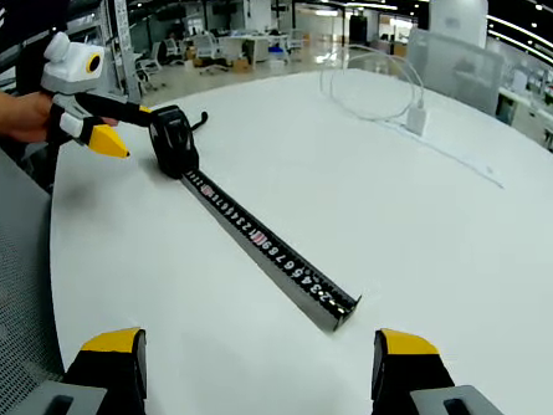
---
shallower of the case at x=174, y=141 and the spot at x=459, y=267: The spot at x=459, y=267.
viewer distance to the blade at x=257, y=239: 22.7 centimetres.
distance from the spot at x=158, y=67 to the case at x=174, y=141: 478.6 centimetres.
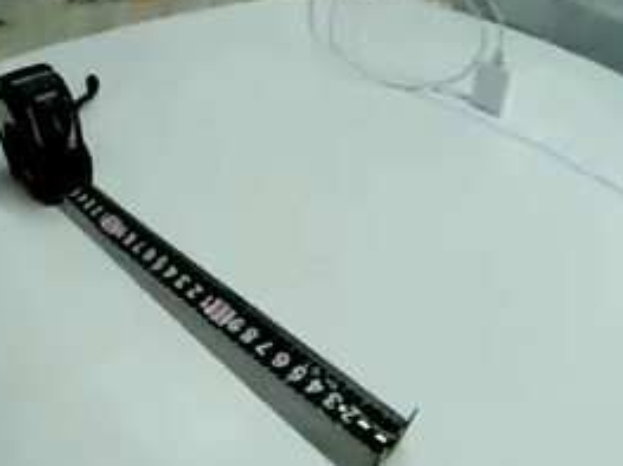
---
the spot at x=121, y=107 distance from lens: 41.9 centimetres.
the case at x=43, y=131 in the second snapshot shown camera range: 27.7 centimetres.
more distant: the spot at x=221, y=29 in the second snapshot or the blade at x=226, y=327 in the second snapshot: The spot at x=221, y=29 in the second snapshot.
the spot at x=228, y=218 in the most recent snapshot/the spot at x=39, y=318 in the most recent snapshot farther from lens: The spot at x=228, y=218 in the most recent snapshot.
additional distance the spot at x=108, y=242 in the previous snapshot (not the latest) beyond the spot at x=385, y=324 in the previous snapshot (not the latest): 5.7 centimetres.
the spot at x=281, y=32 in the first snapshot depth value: 444.6 centimetres.
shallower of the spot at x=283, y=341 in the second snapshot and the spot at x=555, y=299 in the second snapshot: The spot at x=283, y=341 in the second snapshot.
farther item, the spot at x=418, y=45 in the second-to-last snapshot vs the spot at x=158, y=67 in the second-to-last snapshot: The spot at x=158, y=67 in the second-to-last snapshot.
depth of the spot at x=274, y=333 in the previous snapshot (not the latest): 16.9 centimetres.
